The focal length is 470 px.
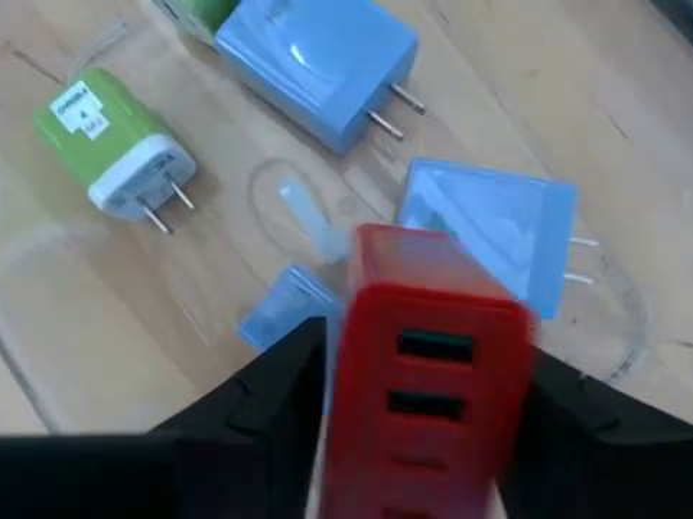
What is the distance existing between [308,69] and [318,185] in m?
0.044

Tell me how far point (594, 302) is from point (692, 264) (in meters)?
0.042

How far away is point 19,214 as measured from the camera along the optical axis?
0.186 metres

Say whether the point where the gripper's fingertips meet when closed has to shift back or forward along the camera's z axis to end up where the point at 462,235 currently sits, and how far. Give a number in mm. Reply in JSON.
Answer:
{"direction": "forward", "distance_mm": 45}

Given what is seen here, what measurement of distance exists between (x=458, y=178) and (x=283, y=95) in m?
0.066

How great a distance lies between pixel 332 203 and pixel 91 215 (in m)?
0.095

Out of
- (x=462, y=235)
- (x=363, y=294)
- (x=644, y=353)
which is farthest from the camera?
(x=644, y=353)

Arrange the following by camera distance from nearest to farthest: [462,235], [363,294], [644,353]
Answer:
[363,294] → [462,235] → [644,353]

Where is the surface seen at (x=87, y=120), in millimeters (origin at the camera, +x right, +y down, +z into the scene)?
(-83, -45, 151)

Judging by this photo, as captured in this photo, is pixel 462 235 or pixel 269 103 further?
pixel 269 103

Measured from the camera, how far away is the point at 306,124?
0.172 m

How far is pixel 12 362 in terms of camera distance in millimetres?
183

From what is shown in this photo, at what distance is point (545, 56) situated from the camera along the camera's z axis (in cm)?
18.5

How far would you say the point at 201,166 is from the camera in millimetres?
185

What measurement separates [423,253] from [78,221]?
0.489 ft

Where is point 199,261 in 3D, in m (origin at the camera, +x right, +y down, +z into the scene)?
(-0.057, 0.001, 0.184)

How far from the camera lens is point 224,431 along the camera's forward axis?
2.28 inches

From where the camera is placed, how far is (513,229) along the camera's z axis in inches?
6.04

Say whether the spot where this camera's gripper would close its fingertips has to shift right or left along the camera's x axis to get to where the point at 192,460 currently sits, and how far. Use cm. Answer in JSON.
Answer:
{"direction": "left", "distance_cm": 2.5}

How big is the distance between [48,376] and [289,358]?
14.9cm

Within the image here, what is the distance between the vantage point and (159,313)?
183 mm

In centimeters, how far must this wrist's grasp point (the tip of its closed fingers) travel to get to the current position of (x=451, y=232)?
5.7

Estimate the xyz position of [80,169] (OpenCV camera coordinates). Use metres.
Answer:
(-0.086, -0.029, 0.151)

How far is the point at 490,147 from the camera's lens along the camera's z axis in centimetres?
18.3

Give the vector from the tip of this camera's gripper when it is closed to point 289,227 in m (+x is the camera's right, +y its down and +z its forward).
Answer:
(-0.035, -0.031, 0.075)

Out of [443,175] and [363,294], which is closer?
[363,294]

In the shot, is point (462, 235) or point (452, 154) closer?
point (462, 235)
